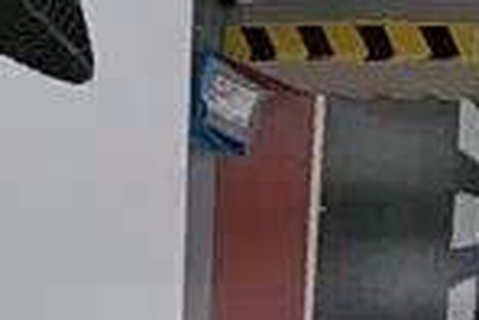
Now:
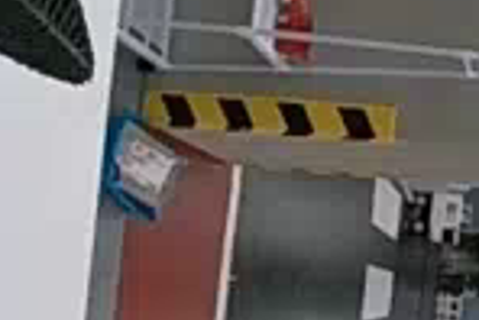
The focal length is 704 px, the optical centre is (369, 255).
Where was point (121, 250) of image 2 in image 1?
[213, 186]
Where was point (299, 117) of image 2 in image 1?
[380, 40]
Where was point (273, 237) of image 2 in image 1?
[360, 167]
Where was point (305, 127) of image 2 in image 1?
[387, 50]
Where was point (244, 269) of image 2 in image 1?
[332, 201]
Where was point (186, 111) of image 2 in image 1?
[266, 43]
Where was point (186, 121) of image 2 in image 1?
[266, 53]
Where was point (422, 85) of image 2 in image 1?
out of view
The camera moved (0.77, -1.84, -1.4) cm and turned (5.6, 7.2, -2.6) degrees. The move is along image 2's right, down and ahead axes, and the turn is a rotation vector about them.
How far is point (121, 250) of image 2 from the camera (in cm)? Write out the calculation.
In image 1: (213, 186)
Lens distortion: small
Corrected for the turn = (213, 186) rotated by (-5.6, -7.2, 2.6) degrees = (120, 245)
Shift in y = 245 - 250 = -5 px, too small to triangulate
Estimated depth ~ 218.7 cm
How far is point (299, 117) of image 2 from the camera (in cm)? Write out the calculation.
In image 1: (380, 40)
Lens distortion: small
Corrected for the turn = (380, 40) rotated by (-5.6, -7.2, 2.6) degrees = (300, 111)
Shift in y = 111 - 117 = -6 px, too small to triangulate
Estimated depth ~ 211.8 cm
